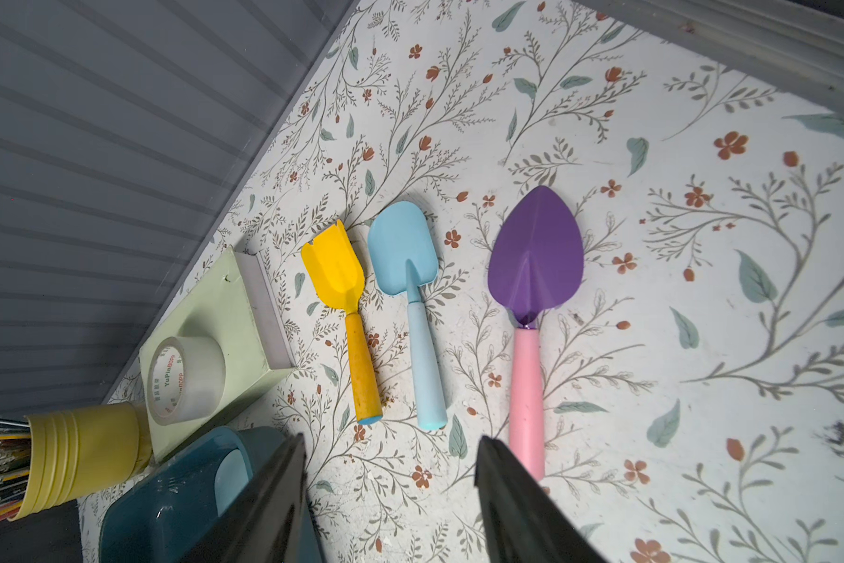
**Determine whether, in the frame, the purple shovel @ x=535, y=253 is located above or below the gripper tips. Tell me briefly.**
In the frame, the purple shovel @ x=535, y=253 is above the gripper tips.

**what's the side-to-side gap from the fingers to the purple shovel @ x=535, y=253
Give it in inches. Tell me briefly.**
From here, 4.2 inches right.

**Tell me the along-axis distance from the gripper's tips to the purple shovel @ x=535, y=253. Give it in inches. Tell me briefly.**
Around 6.4 inches forward.

